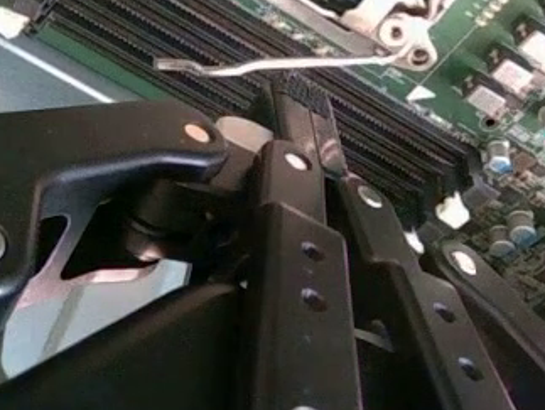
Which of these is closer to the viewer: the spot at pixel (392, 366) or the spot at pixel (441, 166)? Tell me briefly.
That's the spot at pixel (392, 366).
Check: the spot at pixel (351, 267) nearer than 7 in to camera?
yes
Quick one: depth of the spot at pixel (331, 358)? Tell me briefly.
The depth is 3.1 in.
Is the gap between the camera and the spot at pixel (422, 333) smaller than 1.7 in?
no
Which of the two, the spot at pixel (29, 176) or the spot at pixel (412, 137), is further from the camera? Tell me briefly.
the spot at pixel (412, 137)
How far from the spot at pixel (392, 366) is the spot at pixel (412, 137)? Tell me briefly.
Straight line: 5.1 in.
